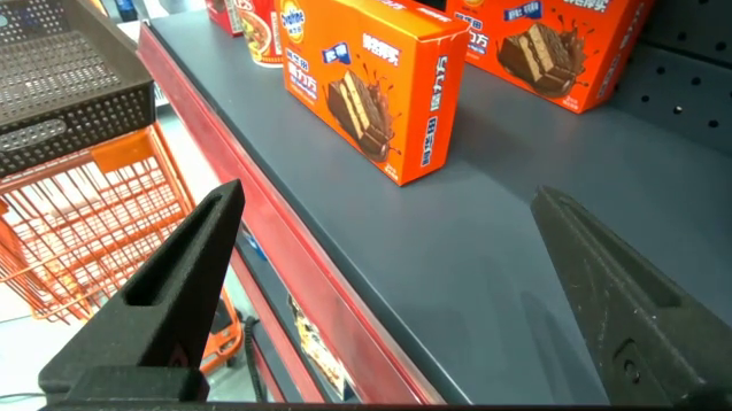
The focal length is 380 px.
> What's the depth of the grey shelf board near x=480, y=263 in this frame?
The camera is 22.5 cm from the grey shelf board near x=480, y=263.
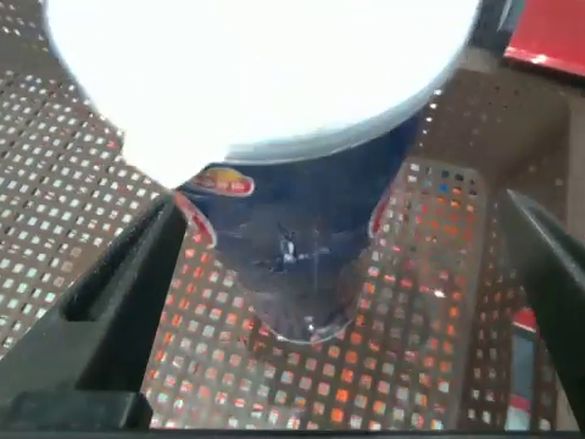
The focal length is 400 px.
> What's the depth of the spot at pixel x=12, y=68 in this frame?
The camera is 35.5 cm from the spot at pixel x=12, y=68.
